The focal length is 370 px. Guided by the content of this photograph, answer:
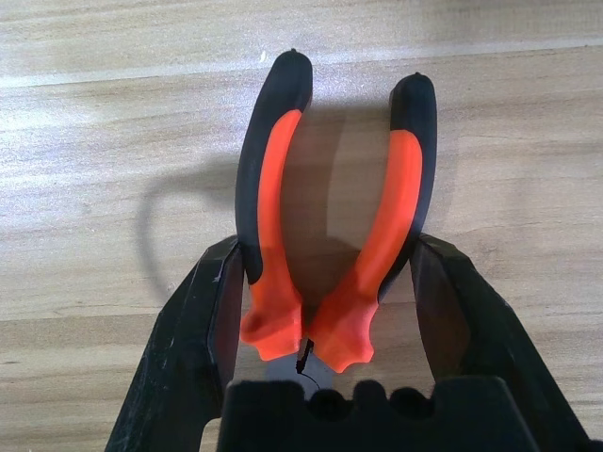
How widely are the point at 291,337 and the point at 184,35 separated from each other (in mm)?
94

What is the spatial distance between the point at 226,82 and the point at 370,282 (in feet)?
0.23

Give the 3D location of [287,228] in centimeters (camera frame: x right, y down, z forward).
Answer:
(-0.3, 0.1, 11.5)

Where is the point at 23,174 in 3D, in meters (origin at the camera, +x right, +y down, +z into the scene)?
(-0.088, -0.016, 0.118)

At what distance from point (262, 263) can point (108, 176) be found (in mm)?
56

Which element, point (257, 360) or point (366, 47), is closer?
point (366, 47)

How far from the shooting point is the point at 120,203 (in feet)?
0.38

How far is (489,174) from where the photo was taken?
0.11 m

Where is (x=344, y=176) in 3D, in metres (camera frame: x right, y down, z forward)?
(0.014, -0.015, 0.111)

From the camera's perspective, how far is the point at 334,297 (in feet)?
0.37

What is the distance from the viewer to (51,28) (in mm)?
109

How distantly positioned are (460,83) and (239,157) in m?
0.07

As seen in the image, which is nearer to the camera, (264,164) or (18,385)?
(264,164)

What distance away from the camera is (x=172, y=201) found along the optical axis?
115mm

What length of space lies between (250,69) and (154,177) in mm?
44

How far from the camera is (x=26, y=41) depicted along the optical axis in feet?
0.36

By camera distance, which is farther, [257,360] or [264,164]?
[257,360]

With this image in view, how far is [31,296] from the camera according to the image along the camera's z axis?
0.410 feet

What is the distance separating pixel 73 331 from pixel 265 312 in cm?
7.0

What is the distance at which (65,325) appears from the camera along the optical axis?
0.13m

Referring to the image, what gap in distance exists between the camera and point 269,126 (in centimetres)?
9.8
